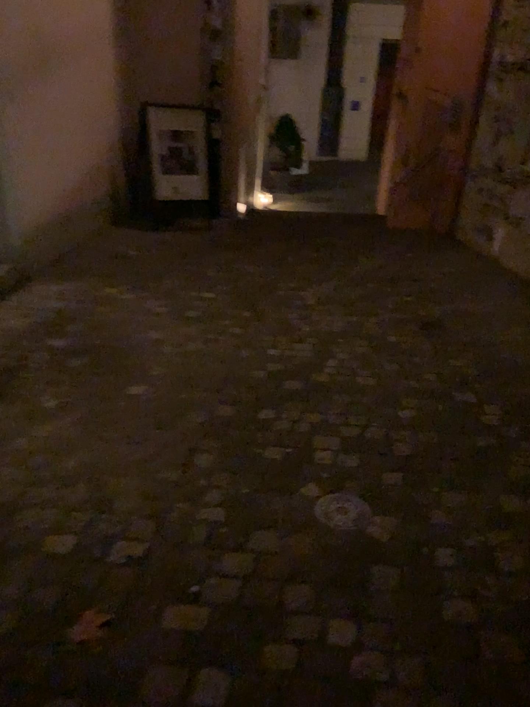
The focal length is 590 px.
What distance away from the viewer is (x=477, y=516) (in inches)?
76.9

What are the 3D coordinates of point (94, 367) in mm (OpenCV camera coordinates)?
(-859, 109, 2963)

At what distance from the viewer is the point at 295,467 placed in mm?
2250

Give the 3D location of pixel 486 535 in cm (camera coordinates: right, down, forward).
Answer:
(70, 60, 185)

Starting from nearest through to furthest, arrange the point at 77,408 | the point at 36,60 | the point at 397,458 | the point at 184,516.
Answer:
the point at 184,516 → the point at 397,458 → the point at 77,408 → the point at 36,60

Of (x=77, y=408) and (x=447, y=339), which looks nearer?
(x=77, y=408)

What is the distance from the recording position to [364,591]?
5.46 feet

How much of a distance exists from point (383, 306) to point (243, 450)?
2.07 meters

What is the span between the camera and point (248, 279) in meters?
4.38

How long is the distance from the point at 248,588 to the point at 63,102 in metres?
3.74

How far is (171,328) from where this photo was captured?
11.5 feet

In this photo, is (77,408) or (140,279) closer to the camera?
(77,408)

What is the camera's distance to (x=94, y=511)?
6.33ft

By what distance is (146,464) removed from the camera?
221 cm

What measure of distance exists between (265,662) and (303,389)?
5.11ft

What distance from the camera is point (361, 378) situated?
3.01 metres

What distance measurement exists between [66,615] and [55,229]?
3394mm

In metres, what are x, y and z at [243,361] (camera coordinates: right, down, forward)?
(-0.11, 0.09, 3.18)

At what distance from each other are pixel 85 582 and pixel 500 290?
11.8 feet

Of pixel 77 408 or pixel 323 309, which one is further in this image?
pixel 323 309

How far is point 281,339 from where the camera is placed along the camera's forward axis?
3.50m

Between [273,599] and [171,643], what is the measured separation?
0.99ft

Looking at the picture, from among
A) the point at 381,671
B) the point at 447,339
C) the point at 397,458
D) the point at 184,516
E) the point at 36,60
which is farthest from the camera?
the point at 36,60
